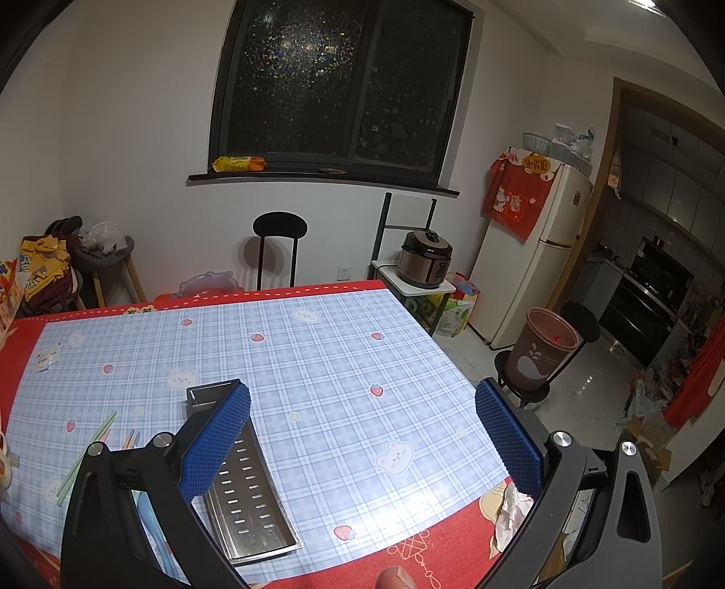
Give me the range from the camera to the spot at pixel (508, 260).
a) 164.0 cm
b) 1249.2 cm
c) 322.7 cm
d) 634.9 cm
a
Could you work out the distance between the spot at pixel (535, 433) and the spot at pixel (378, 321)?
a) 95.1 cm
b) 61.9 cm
b
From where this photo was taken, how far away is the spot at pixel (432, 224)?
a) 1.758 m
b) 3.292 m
a
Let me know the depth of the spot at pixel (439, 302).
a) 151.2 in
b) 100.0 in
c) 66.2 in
c
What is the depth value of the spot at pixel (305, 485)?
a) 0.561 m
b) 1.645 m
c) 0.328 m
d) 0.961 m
c
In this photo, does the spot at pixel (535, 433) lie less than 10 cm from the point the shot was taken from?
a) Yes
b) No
a
